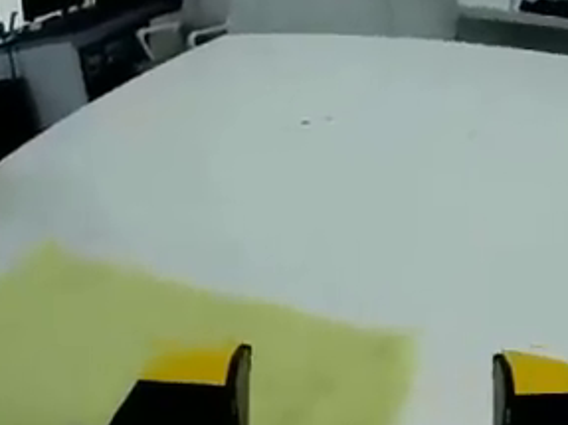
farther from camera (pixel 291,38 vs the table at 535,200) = Pixel 291,38
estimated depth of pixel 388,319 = 28.6 centimetres
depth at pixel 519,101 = 59.0 centimetres
